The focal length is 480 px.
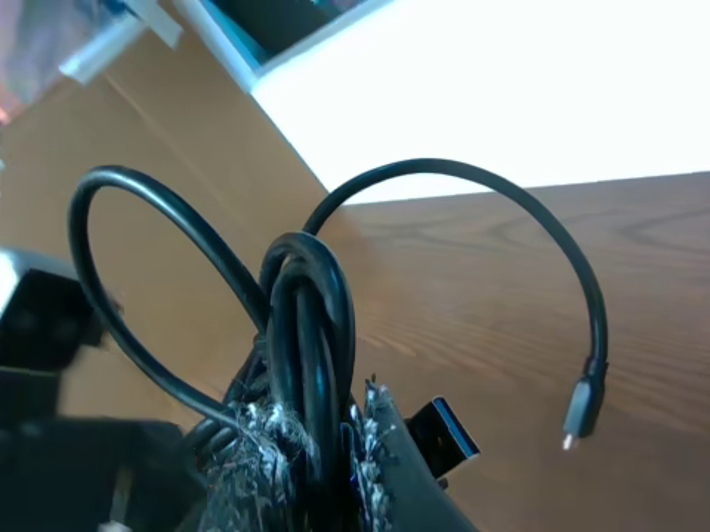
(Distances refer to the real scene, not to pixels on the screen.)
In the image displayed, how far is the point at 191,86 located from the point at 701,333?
0.937m

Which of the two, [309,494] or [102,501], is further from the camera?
[102,501]

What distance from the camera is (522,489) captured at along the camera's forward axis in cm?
48.6

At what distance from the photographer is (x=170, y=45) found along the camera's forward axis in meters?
0.936

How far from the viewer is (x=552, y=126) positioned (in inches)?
28.11

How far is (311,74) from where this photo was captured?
0.920m

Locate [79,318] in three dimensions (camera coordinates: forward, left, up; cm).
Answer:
(19.1, 11.6, -2.2)

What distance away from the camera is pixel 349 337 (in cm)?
9.2

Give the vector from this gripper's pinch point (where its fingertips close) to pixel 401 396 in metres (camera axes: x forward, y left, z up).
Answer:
(0.564, -0.071, -0.142)

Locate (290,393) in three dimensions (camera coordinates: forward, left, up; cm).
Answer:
(8.5, 1.2, -2.3)

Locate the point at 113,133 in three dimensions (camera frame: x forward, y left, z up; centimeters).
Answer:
(89.2, 47.2, 25.9)

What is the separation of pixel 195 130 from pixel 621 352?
0.860 metres

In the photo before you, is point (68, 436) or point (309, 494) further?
point (68, 436)

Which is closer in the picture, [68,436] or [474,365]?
[68,436]

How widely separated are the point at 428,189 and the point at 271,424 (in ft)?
3.095

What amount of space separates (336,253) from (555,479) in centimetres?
66.7

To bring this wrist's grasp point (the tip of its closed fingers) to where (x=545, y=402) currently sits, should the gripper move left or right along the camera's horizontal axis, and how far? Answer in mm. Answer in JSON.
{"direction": "right", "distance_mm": 213}

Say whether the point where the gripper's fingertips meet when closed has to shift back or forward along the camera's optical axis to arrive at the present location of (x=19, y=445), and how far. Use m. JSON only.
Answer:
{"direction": "forward", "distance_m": 0.078}

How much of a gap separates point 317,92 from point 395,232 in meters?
0.321

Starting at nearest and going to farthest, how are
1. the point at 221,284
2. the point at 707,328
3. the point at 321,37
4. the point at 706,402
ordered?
the point at 706,402, the point at 707,328, the point at 321,37, the point at 221,284

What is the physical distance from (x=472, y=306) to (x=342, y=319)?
25.08 inches

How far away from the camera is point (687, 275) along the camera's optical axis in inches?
21.86

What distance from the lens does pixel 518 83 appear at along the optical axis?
691mm

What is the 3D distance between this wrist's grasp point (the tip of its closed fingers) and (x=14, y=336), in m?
0.145

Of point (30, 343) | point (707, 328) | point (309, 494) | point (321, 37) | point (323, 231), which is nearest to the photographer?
point (309, 494)

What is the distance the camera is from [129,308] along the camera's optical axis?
3.125ft

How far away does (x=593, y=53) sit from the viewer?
0.603 m
